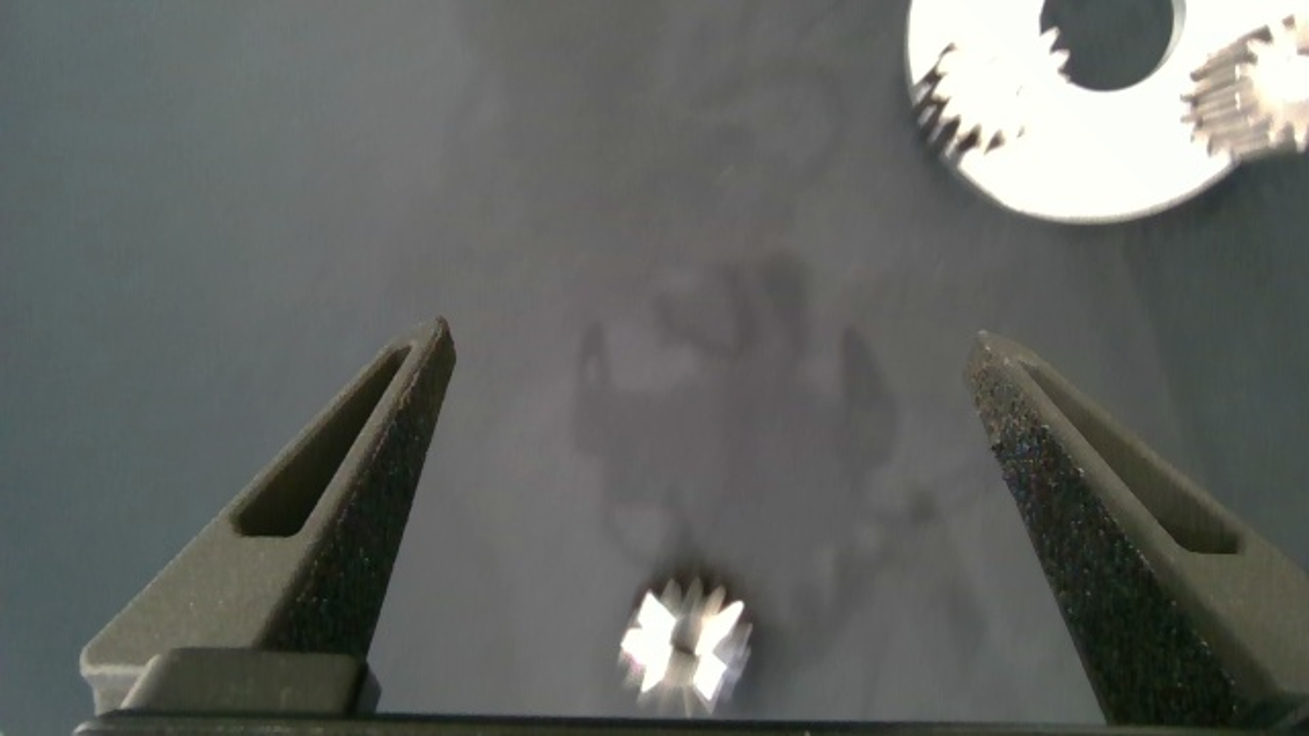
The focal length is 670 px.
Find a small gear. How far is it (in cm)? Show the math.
Position in the image: (974, 95)
Edges: (914, 106), (1044, 87)
Size in the image = √((1044 − 914)² + (106 − 87)²) = 131 px
Physical size ≈ 4.6 cm
Depth = focal length × physical size ÷ size in the image = 670 × 4.6 ÷ 131 = 23.5 cm
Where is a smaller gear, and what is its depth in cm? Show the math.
Position in the image: (688, 632)
Edges: (629, 625), (743, 665)
Size in the image = √((743 − 629)² + (665 − 625)²) = 121 px
Physical size ≈ 5.1 cm
Depth = focal length × physical size ÷ size in the image = 670 × 5.1 ÷ 121 = 28.2 cm
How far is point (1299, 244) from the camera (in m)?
0.250
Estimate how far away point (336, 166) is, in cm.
27.8
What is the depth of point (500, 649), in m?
0.304
